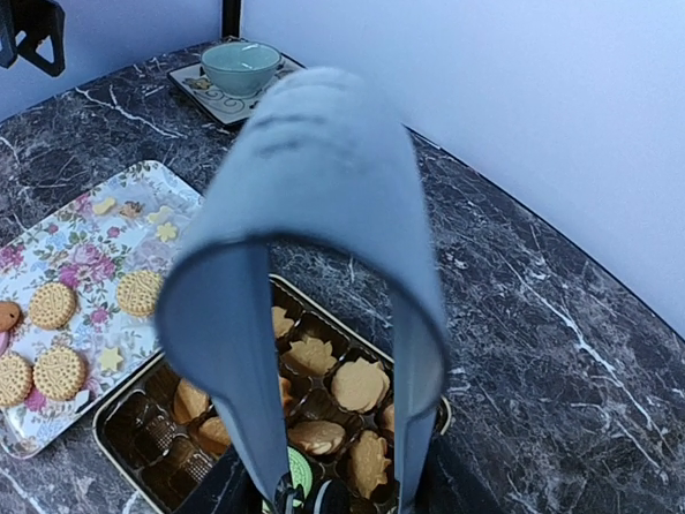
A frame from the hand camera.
- Give me the range from the camera to the spot at (310, 289). [cm] Answer in JSON.
- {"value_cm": 36.7}
- How far off is the spot at (13, 227) from whoever took this picture? [cm] Answer in JSON.
- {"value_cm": 34.1}
- Which one is farther, camera-wise: the spot at (427, 498) or the spot at (22, 110)? Answer in JSON.
- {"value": "spot at (22, 110)"}
- Which one is more in the foreground, the spot at (242, 500) or the spot at (251, 60)? Answer in JSON.
- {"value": "spot at (242, 500)"}
- How far from the camera would you say the spot at (612, 512) is? [cm] Answer in JSON.
- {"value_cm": 25.9}
